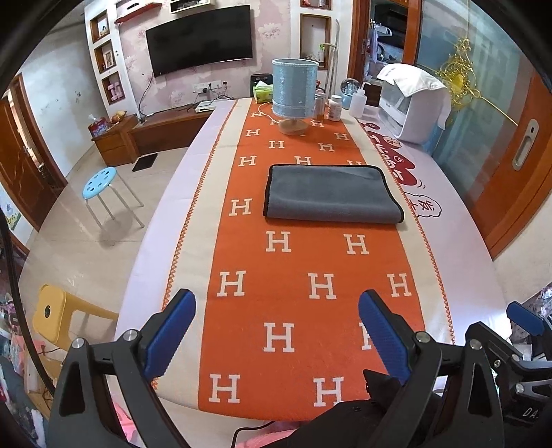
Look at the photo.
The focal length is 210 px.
Tell which is farther away: the orange runner at (286,310) or the white appliance at (414,103).
the white appliance
What distance separates the blue lamp at (293,93) from the orange runner at (286,310)?
552 mm
The blue lamp at (293,93) — depth?
507 mm
Kindly provide the distance between the grey towel at (331,193) and the white appliance at (414,103).
500 mm
I'd like to know the distance between the blue stool at (100,183) and point (193,61).
1518 mm
Depth to the grey towel at (331,193), please.
450 mm
How far back from point (277,398) is the blue stool at (100,183) along the optical axis?
784 mm
Using depth, how far is point (228,261) from point (277,398)?
243 mm
